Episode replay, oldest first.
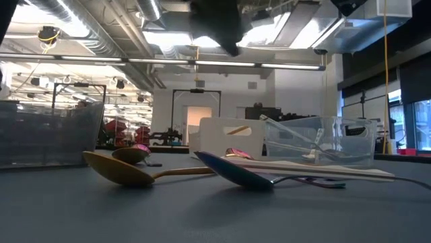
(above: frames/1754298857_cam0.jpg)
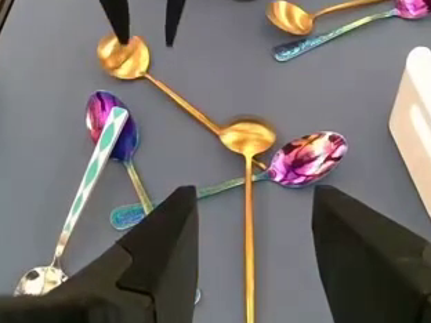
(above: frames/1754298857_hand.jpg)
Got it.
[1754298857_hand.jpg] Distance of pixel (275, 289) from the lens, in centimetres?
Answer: 34.7cm
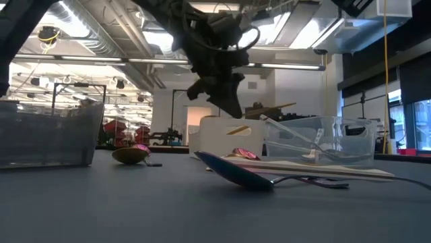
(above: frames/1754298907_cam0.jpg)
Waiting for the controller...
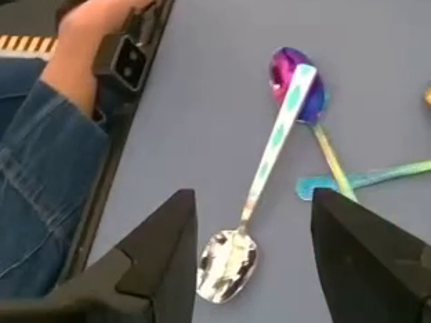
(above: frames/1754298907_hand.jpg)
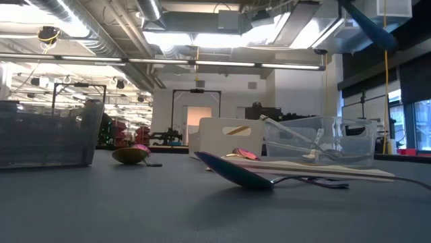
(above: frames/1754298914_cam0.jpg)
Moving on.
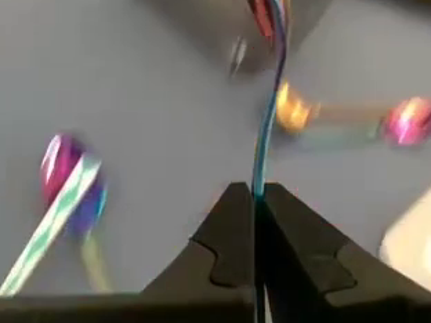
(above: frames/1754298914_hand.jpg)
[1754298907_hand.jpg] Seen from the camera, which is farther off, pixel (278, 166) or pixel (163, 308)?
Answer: Pixel (278, 166)
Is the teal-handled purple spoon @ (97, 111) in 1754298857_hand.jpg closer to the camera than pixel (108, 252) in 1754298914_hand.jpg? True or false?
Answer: False
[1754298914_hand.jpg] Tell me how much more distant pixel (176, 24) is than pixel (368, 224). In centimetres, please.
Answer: 7.1cm
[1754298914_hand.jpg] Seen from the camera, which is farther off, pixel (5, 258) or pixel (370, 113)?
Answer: Pixel (370, 113)
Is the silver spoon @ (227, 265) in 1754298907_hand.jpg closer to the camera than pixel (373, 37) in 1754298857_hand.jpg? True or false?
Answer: True
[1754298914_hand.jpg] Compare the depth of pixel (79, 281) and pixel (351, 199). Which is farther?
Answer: Pixel (351, 199)
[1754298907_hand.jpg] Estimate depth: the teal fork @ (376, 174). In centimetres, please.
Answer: 33.8cm
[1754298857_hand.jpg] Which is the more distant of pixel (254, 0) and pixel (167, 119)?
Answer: Pixel (254, 0)
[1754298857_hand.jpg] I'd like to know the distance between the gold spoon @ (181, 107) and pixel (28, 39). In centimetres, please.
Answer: 19.9cm
